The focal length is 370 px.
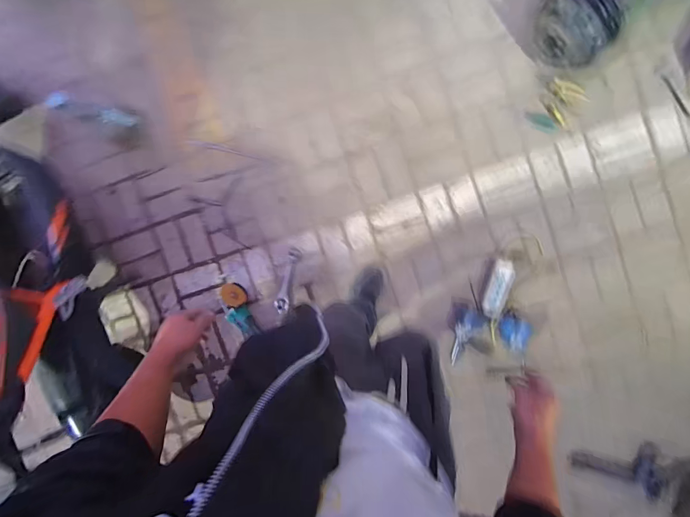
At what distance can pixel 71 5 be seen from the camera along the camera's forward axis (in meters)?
1.24

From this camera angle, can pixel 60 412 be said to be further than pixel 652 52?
No

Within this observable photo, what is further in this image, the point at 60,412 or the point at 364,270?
the point at 364,270

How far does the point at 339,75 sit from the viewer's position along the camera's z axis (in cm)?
130.8

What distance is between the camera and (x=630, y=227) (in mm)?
1326

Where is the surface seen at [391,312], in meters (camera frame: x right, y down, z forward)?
(0.171, 0.198, 1.373)

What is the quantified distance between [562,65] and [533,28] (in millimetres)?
159

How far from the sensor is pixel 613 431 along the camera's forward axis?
1.38 m

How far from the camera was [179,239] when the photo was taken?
54.77 inches

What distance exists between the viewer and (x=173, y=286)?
4.602 feet

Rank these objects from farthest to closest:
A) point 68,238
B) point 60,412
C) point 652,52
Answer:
1. point 652,52
2. point 68,238
3. point 60,412

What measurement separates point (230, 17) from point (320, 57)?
311mm

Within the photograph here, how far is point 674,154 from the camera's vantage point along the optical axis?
1.34 meters

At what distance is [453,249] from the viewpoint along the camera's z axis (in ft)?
4.43

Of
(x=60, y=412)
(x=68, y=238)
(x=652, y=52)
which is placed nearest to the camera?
(x=60, y=412)

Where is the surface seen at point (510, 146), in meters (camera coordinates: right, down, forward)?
(0.591, -0.400, 1.327)

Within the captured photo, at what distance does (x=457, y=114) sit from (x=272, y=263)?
85.5cm

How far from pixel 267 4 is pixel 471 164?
87.0 cm

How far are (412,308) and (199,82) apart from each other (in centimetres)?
109.0

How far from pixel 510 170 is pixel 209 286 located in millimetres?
1187

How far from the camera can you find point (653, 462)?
135.0 centimetres

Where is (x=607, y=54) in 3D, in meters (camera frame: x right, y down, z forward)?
(0.854, -0.666, 1.212)
